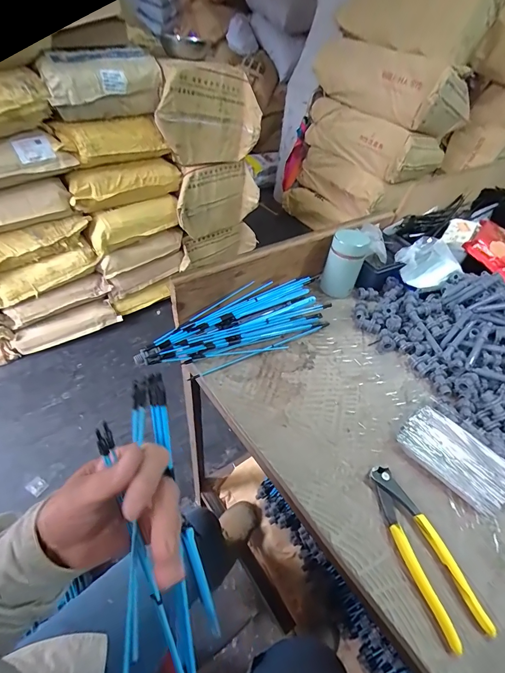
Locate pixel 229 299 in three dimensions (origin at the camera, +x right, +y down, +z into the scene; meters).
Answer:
(-0.037, -0.057, 0.528)

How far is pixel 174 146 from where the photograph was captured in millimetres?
1277

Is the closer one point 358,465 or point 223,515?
point 358,465

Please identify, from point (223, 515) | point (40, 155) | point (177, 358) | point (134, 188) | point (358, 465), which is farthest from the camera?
point (134, 188)

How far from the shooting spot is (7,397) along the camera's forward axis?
1.23 metres

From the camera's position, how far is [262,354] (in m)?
0.53

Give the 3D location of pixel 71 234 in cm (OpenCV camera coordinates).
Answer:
(-66.8, -37.4, 124.1)

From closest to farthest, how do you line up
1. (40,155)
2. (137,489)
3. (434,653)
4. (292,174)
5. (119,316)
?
(137,489), (434,653), (40,155), (119,316), (292,174)

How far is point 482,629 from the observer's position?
0.31 meters

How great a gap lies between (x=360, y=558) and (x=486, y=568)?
137mm

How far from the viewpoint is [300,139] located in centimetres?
211.8

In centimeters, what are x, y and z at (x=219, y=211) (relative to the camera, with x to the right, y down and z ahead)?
(-15.1, -57.3, 154.7)

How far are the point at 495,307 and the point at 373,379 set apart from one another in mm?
240

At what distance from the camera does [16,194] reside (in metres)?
1.02

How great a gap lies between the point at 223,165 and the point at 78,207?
0.60 m

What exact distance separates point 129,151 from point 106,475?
1321 millimetres

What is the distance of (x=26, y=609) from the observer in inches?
10.04

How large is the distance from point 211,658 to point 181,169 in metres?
1.55

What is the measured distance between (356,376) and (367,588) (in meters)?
0.27

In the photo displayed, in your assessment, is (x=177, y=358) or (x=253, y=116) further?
(x=253, y=116)

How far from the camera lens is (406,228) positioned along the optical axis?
0.74 m

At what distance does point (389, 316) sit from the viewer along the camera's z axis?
0.59 m
